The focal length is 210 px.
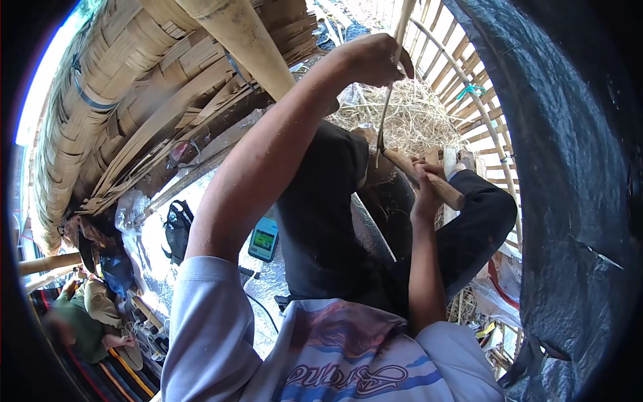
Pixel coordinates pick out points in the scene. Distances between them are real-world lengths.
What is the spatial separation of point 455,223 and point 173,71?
0.801 m

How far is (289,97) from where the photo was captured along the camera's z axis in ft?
0.559

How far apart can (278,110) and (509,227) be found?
495mm

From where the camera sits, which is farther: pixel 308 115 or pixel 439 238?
pixel 439 238

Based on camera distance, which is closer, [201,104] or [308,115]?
[308,115]

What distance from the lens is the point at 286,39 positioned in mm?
390

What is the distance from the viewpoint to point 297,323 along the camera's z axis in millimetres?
276

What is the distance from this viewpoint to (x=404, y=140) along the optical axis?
1023mm

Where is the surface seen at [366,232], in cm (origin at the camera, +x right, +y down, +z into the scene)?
(10.2, 9.4, 54.9)

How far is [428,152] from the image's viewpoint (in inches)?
33.81

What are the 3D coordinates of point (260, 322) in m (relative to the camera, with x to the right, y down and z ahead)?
(-0.235, 0.430, 0.586)

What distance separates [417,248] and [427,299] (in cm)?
10.9

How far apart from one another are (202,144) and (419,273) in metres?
0.745

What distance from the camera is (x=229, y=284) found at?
167 millimetres

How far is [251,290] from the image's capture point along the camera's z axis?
0.568 m

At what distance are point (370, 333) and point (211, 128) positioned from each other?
0.738 metres

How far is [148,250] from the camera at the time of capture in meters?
0.589

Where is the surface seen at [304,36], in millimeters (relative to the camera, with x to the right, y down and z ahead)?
(-62, -412, 403)

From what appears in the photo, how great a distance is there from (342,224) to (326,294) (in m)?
0.187

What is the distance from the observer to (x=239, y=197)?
176 millimetres
